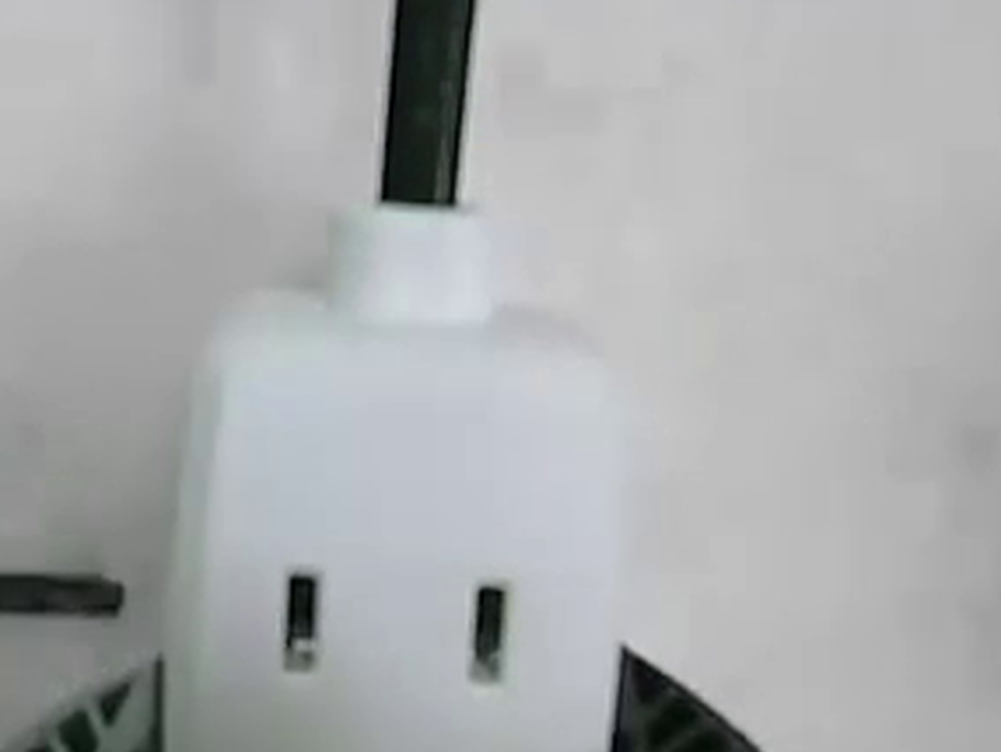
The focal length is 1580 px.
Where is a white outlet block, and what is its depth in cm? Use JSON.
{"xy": [390, 634], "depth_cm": 10.4}
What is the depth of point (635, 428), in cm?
13.8
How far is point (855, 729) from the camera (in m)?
0.15
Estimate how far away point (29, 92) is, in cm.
12.9
